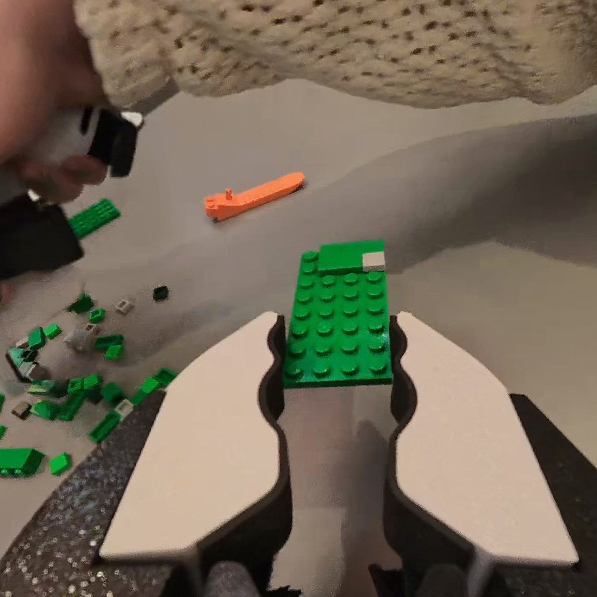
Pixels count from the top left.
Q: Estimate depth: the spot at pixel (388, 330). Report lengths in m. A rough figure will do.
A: 0.13
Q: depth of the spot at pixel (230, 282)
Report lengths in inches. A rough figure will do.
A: 10
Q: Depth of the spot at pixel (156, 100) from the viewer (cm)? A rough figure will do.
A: 52
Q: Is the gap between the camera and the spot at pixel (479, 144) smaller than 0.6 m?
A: yes
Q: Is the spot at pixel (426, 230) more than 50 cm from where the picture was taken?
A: no
